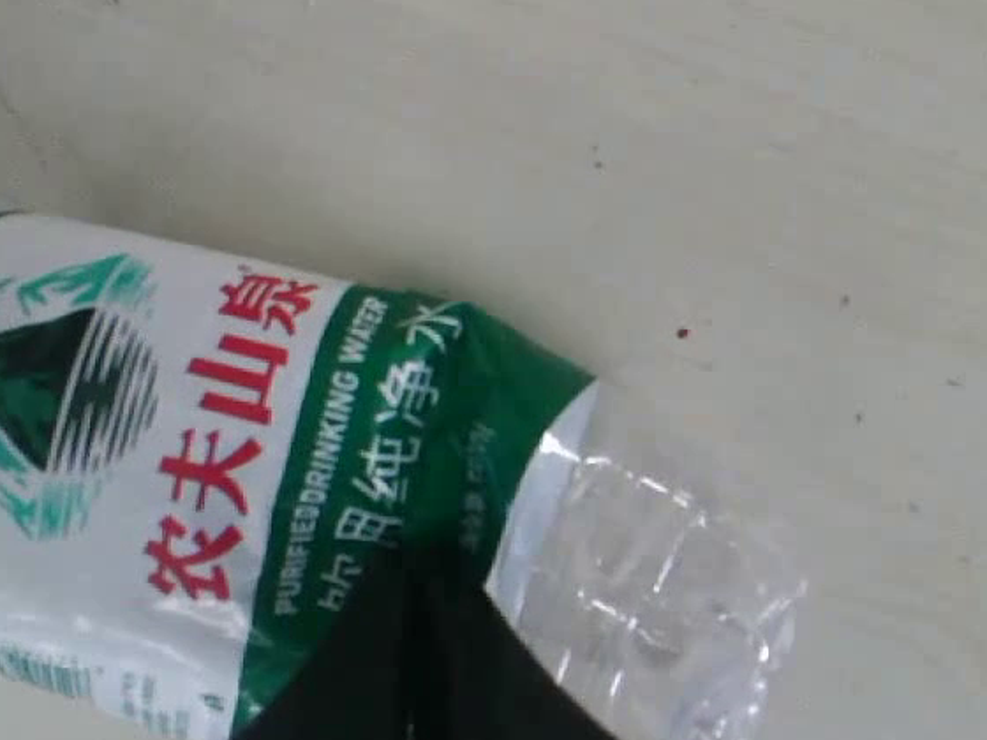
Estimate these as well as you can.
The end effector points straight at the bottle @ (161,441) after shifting 3.6 cm to the left and 2.2 cm up.
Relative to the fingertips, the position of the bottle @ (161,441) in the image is higher.
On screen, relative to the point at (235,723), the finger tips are higher.
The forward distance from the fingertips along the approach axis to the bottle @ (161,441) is 0.7 cm.
